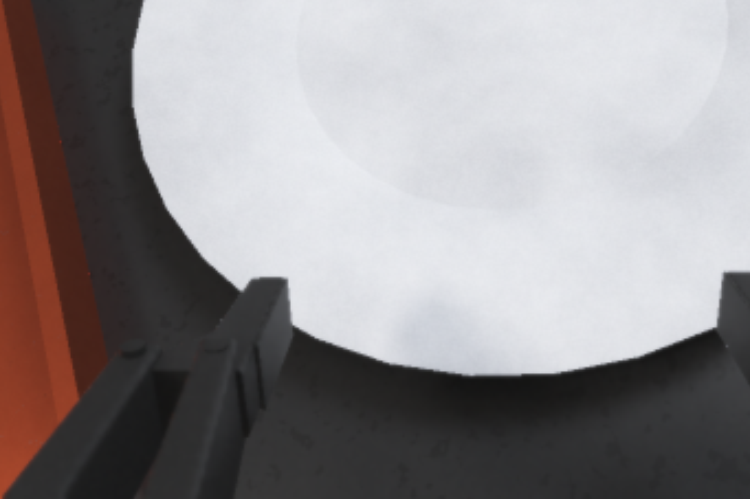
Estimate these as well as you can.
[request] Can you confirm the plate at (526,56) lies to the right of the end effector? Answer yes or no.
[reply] Yes
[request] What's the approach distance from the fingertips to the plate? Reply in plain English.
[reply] I'd say 10.6 cm.
